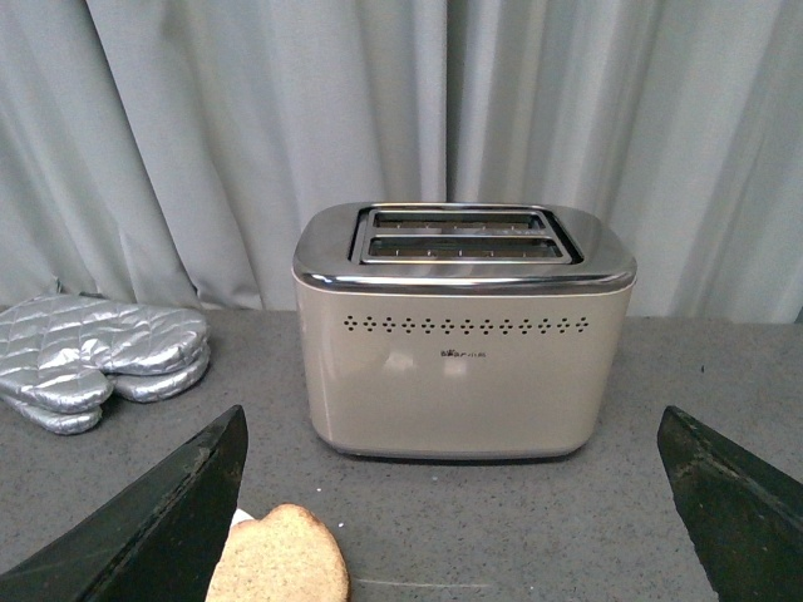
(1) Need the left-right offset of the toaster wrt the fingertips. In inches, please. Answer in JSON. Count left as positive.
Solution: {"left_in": -1.2}
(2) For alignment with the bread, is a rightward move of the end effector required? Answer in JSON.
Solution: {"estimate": false}
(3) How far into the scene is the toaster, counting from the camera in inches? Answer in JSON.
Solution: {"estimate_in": 13.4}
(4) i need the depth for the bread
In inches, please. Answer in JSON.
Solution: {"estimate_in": 12.7}
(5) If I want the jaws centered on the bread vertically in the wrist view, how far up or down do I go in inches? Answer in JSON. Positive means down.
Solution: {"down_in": 9.1}
